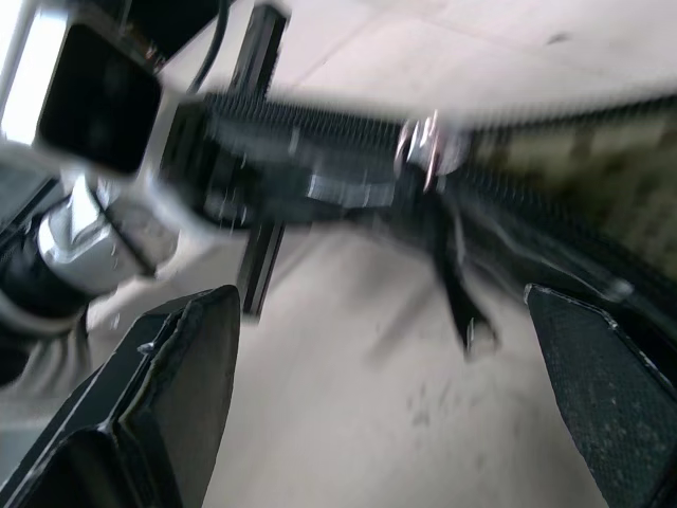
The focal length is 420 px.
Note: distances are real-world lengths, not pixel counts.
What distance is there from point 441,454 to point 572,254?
13.0cm

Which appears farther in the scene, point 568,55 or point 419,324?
point 568,55

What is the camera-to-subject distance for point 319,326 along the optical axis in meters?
0.237

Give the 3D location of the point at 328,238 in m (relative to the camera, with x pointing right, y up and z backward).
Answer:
(-0.003, 0.010, -0.268)

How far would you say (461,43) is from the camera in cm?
30.4

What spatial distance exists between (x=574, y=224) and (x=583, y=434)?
39 millimetres

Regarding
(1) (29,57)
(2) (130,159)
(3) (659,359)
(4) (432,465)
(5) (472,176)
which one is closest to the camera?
(3) (659,359)

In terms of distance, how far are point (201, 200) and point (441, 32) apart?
10.32 inches

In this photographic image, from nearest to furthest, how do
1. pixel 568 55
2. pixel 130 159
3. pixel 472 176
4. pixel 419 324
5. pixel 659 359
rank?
pixel 659 359, pixel 472 176, pixel 130 159, pixel 419 324, pixel 568 55

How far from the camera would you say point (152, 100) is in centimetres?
14.4

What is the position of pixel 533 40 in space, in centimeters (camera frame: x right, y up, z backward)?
(13.2, 14.0, -27.2)

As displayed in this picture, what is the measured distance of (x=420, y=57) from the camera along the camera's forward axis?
1.043 feet

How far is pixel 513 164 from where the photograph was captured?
0.278ft

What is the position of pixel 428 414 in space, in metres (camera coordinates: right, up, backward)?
(0.043, -0.072, -0.186)

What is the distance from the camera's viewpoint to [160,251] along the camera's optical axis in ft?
0.825

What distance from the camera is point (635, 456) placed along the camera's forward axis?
63 mm

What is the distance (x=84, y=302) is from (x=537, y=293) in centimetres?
27.8

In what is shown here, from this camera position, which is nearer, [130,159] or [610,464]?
[610,464]

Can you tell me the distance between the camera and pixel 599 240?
0.241ft

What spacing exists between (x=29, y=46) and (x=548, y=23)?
295 mm

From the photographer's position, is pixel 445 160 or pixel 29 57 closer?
pixel 445 160

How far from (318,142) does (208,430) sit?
63 millimetres

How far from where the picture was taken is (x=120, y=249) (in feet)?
0.772
